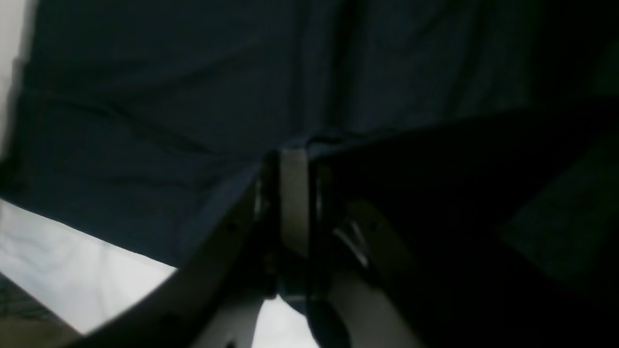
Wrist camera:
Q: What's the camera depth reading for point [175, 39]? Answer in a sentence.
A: It's 32.9 centimetres away.
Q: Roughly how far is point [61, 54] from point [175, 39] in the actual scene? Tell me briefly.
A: Approximately 22.3 centimetres.
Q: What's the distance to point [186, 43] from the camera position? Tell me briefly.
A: 32.1 centimetres.
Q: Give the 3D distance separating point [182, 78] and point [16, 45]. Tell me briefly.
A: approx 39.4 centimetres
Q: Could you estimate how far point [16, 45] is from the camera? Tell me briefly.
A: Depth: 51.5 centimetres.
